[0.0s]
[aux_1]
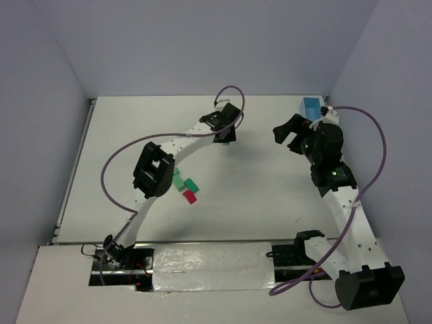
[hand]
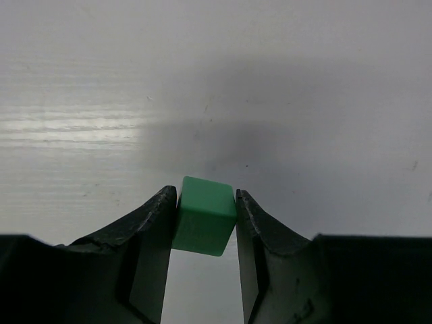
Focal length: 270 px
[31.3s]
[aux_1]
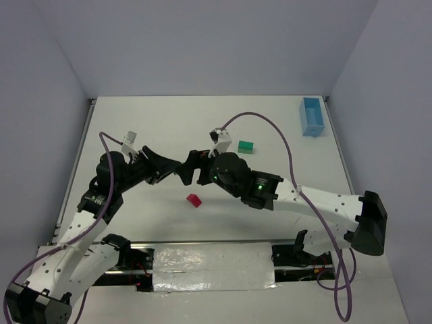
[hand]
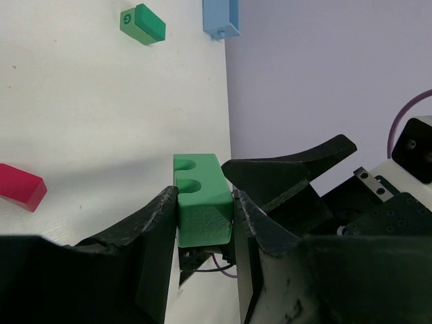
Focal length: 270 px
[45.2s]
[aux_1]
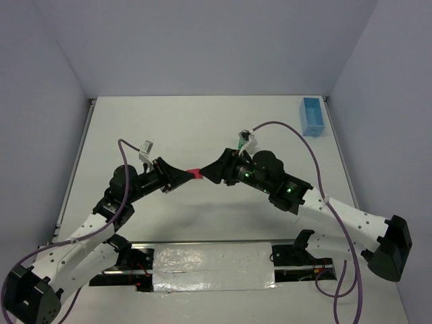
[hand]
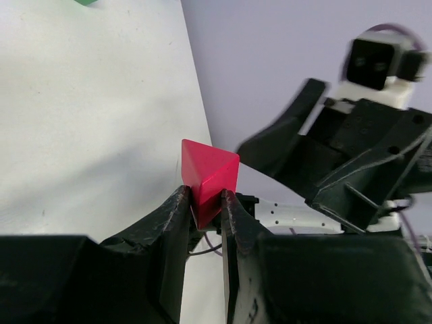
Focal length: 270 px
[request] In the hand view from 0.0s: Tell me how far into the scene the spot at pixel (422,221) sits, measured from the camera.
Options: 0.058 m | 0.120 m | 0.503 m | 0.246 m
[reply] 0.246 m
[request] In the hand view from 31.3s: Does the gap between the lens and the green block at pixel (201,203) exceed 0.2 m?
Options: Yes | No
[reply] No
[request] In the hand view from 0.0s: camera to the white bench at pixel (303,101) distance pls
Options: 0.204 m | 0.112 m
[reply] 0.204 m
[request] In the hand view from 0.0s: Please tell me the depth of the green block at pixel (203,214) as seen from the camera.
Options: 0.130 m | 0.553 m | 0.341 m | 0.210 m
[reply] 0.130 m
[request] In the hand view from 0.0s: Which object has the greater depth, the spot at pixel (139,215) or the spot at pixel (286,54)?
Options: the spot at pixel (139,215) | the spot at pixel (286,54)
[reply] the spot at pixel (286,54)
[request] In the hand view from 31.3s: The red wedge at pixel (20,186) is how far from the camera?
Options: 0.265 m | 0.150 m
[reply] 0.265 m
